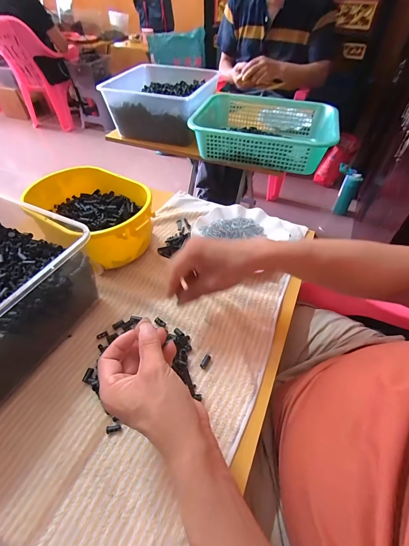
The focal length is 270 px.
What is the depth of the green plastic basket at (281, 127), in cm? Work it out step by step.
Opposite edges: (187, 121), (338, 141)
Physical size ≈ 45.5 cm
Size in the image = √((338 - 187)² + (141 - 121)²) = 152 px
Depth = focal length · physical size / size in the image = 270 · 45.5 / 152 = 80.8 cm
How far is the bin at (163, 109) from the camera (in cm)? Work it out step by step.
Opposite edges: (96, 89), (215, 89)
Physical size ≈ 39.5 cm
Size in the image = 215 - 96 = 119 px
Depth = focal length · physical size / size in the image = 270 · 39.5 / 119 = 89.6 cm
